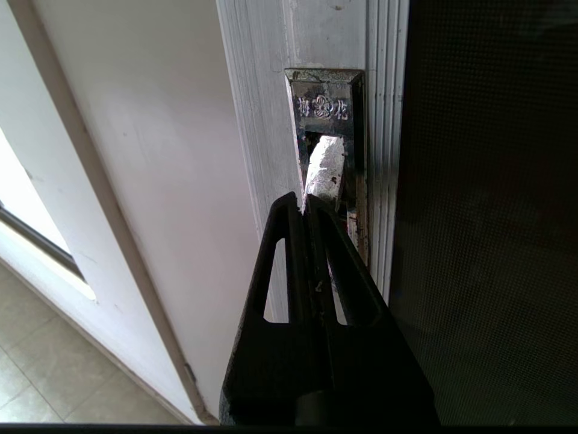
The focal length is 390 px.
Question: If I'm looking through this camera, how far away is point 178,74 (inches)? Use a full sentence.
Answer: Point 178,74 lies at roughly 18.4 inches from the camera.

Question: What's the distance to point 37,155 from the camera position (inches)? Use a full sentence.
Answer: The range from the camera to point 37,155 is 34.6 inches.

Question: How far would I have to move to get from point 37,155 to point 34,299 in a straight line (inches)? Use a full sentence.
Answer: The straight-line distance between point 37,155 and point 34,299 is 60.9 inches.

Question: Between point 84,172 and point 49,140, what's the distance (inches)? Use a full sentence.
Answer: The 3D distance between point 84,172 and point 49,140 comes to 4.4 inches.

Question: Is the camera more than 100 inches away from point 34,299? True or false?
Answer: False.

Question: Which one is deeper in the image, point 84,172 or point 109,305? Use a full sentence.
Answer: Of point 109,305 and point 84,172, the more distant from the viewpoint is point 109,305.

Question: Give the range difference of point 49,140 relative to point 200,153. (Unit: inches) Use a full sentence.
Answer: The offset in depth of point 49,140 relative to point 200,153 is 9.8 inches.

